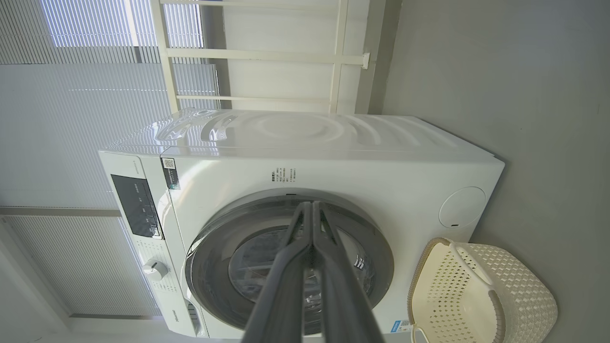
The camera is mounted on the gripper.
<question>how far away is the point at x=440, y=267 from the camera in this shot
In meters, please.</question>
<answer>Roughly 0.548 meters.</answer>
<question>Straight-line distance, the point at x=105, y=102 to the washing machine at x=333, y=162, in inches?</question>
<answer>Around 53.4 inches, point to point.</answer>
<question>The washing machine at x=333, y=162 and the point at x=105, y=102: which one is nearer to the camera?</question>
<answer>That's the washing machine at x=333, y=162.</answer>
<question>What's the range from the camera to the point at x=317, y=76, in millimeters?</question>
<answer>I'd estimate 1129 millimeters.</answer>
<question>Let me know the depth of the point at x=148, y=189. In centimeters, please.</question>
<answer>Maybe 43.6 centimeters.</answer>
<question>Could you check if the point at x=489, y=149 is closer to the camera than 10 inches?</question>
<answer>no</answer>
